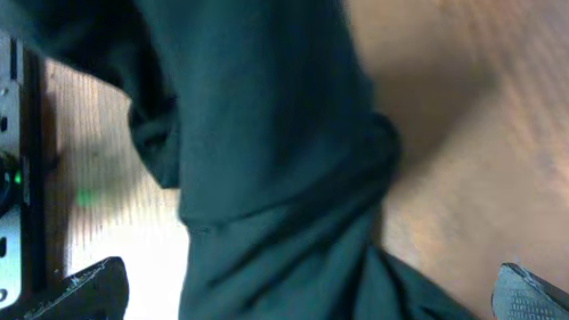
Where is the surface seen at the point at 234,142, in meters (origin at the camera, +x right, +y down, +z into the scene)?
(-0.023, -0.008, 0.178)

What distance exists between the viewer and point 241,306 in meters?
0.230

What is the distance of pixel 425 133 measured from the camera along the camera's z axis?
285 mm

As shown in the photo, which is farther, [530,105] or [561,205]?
[530,105]

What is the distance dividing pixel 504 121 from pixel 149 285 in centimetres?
30.1

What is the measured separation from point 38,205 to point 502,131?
38.3 centimetres

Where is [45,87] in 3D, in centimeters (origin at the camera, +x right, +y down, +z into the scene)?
(-23.9, -7.3, 38.5)

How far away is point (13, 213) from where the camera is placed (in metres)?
0.302

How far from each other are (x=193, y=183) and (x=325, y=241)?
0.092m

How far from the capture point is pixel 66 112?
0.367m

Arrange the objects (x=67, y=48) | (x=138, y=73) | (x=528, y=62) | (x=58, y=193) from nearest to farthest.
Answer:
1. (x=67, y=48)
2. (x=138, y=73)
3. (x=528, y=62)
4. (x=58, y=193)

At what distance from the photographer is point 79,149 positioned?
34.9 cm

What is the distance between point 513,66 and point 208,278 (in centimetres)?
28.5

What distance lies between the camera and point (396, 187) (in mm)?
275

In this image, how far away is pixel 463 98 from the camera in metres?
0.288

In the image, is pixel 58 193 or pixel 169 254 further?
pixel 58 193

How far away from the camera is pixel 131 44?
250mm

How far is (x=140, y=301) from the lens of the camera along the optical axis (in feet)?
0.939

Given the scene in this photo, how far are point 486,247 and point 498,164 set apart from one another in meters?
0.063

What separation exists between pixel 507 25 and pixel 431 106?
0.104 meters

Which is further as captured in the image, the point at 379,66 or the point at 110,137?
the point at 110,137

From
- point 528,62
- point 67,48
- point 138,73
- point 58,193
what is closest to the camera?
point 67,48

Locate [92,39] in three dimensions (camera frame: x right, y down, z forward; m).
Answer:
(-0.117, -0.075, 0.234)
